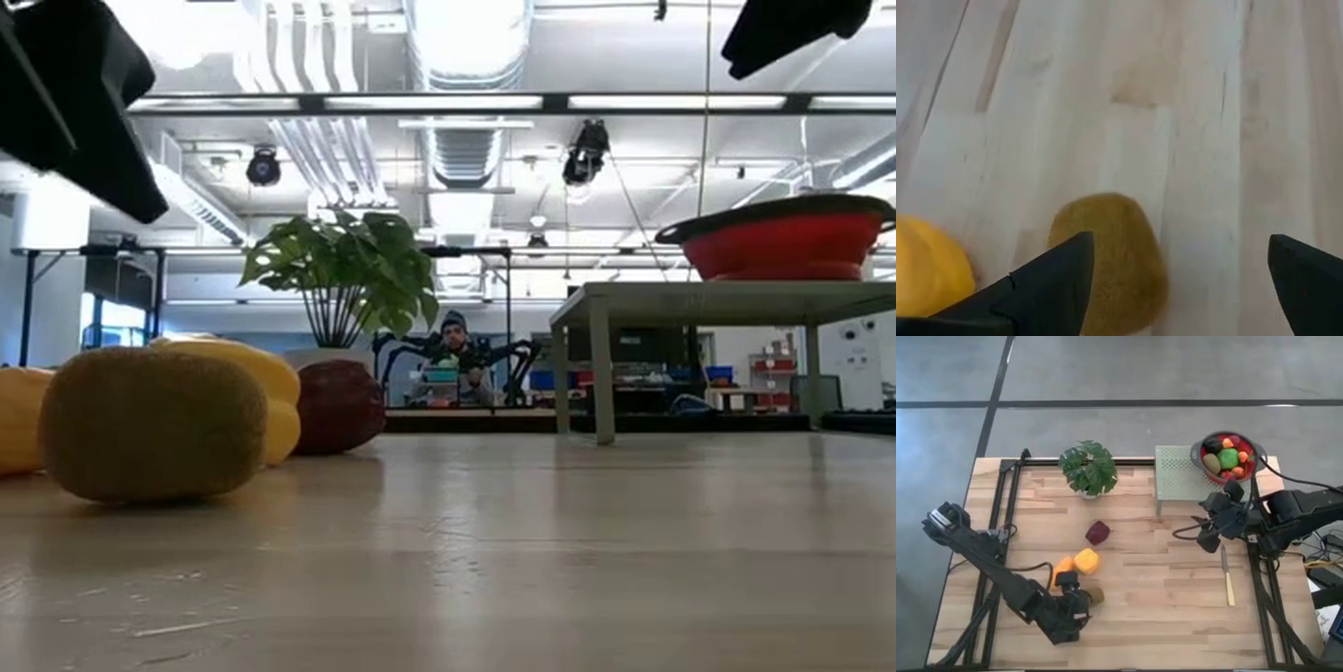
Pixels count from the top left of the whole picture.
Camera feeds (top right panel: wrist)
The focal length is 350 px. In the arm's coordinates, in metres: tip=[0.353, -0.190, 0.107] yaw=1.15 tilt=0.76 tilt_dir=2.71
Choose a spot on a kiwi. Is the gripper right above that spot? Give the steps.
Kiwi: pixel (1111, 264)
Spot straight below the gripper: (1168, 286)
Gap right in the picture ≈ -0.027 m
Gap up in the picture ≈ 0.004 m
Picture right, in the arm's axes = (cos(yaw), sin(yaw)) = (cos(1.15), sin(1.15)) = (0.408, 0.913)
Picture up, in the arm's axes = (-sin(yaw), cos(yaw)) = (-0.913, 0.408)
Move = gap right × picture right + gap up × picture up = -0.027 × (0.408, 0.913) + 0.004 × (-0.913, 0.408) = (-0.015, -0.023) m
New position = tip + move = (0.353, -0.190) + (-0.015, -0.023) = (0.338, -0.213) m
Length of the move = √((-0.015)² + (-0.023)²) = 0.027 m
Lined up (within 0.02 m)? 0.027 ≥ 0.02, so no
